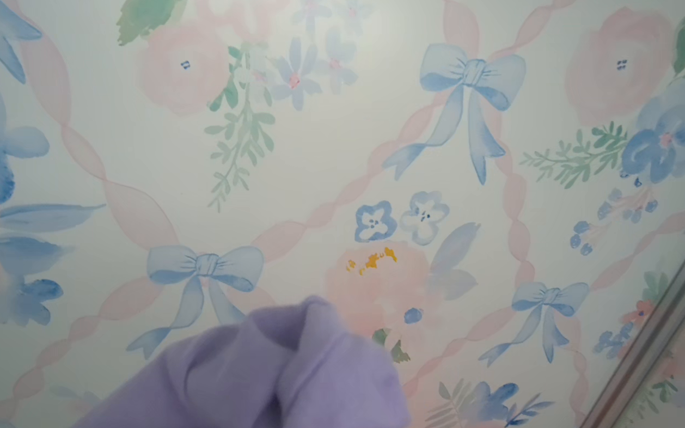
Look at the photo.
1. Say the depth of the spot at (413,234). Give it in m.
About 0.533 metres from the camera.
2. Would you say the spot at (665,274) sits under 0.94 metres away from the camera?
yes
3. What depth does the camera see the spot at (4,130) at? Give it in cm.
I'd estimate 30.6 centimetres.
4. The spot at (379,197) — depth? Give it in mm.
Looks like 494 millimetres.
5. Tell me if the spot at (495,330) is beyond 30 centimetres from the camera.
yes
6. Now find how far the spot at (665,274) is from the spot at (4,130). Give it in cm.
Best guess: 98.7 centimetres.
